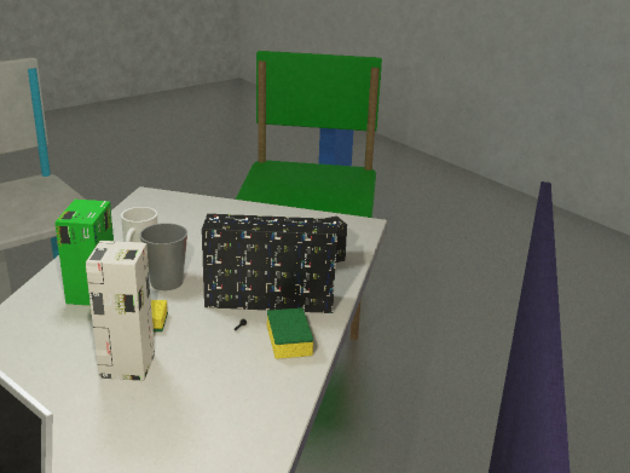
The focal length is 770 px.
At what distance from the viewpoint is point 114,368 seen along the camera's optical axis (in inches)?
45.51

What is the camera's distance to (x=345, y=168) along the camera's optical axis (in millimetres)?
2698

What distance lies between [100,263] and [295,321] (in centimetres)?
34.6

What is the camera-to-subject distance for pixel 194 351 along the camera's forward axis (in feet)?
4.06

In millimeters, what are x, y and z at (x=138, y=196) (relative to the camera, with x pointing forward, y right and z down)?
(1775, -410, -93)

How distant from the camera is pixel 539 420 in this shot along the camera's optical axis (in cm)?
101.3

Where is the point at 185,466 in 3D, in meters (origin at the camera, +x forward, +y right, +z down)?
(1.007, -0.171, 0.303)

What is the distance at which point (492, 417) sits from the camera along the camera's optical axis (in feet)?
7.32

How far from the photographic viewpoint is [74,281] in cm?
132.7

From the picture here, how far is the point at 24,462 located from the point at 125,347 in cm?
30.4

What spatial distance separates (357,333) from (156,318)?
4.451 ft

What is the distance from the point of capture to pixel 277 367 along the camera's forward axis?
1.21m

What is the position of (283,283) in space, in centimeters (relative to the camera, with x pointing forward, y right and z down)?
(132.9, -5.5, 8.2)

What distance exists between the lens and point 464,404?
89.79 inches

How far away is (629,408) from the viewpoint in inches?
90.27
